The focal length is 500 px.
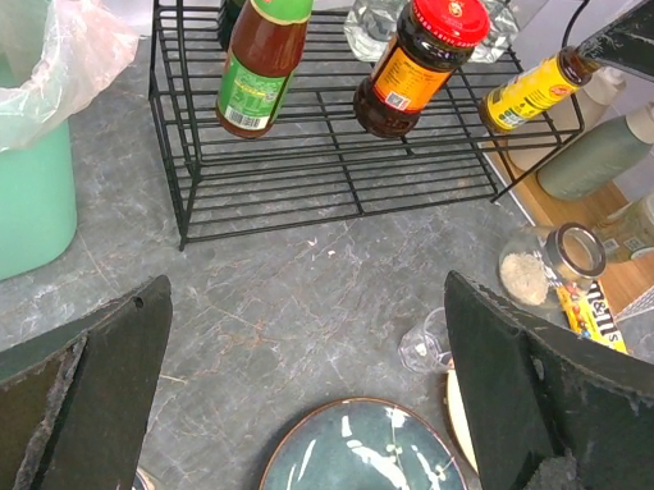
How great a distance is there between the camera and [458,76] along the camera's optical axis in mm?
776

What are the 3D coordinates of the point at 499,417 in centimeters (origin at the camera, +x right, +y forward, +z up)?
(3.7, 10.9, -3.7)

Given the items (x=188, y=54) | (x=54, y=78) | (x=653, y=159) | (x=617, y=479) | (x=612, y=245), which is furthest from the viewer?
(x=653, y=159)

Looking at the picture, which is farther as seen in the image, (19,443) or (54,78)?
(54,78)

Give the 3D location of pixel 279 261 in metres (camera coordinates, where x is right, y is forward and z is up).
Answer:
(-0.052, 0.554, -0.018)

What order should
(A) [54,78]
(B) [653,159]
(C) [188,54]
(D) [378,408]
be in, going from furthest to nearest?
(B) [653,159]
(C) [188,54]
(D) [378,408]
(A) [54,78]

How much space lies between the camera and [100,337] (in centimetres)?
9.9

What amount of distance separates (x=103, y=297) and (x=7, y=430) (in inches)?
17.42

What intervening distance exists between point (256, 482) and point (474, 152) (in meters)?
0.511

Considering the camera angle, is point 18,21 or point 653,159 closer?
point 18,21

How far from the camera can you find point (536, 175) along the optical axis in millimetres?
728

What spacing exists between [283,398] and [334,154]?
29.4 cm

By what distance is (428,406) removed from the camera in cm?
54.5

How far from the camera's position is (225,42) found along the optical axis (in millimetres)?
448

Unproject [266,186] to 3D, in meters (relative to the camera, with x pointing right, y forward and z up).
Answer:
(-0.071, 0.585, 0.069)

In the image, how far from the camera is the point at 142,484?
1.123 ft

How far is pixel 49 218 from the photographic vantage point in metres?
0.399

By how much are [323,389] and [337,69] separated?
436 millimetres

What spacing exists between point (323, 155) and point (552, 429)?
548 mm

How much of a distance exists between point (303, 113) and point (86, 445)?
591 millimetres

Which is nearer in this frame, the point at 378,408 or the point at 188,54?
the point at 378,408

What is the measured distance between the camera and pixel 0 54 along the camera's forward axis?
1.208 feet

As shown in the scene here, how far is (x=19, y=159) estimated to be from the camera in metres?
0.300
